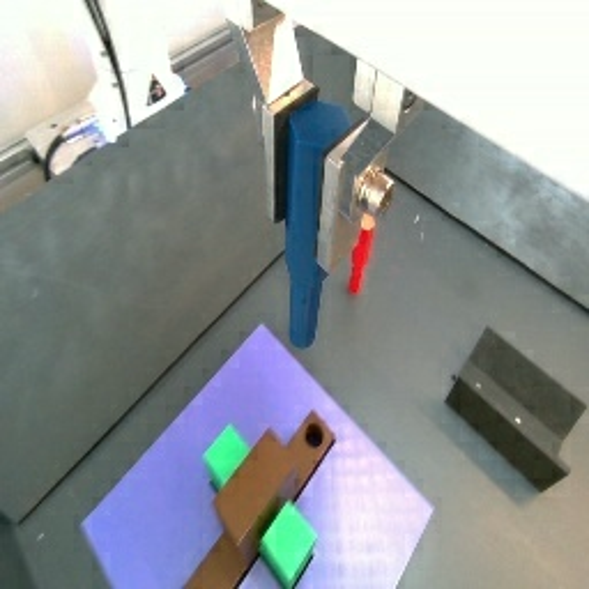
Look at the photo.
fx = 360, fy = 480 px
**Question:** what is the distance from camera to the point at <240, 491> minus the distance to the point at <576, 159>
[centimeters] A rough figure will do.
**Answer:** 20 centimetres

**Question:** the depth at the point at <242, 309>, in centimeters? A rough figure will do.
**Answer:** 51 centimetres

**Question:** Tell me the distance from the viewpoint to the point at <162, 493>. [centimeters] A rough figure will do.
**Answer:** 34 centimetres

**Question:** Guess how far the point at <555, 477> is from the lens. [centimeters] A rough figure will do.
**Answer:** 37 centimetres

**Question:** Need depth of the point at <323, 40> from the camera. [centimeters] A rough figure will do.
**Answer:** 58 centimetres

**Question:** What's the depth to the point at <228, 166>, in centimeters? A rough figure will do.
**Answer:** 50 centimetres

**Question:** How far do you reckon the point at <228, 166> is from the point at <242, 309>, in centimeters? A rough figure will do.
**Answer:** 15 centimetres

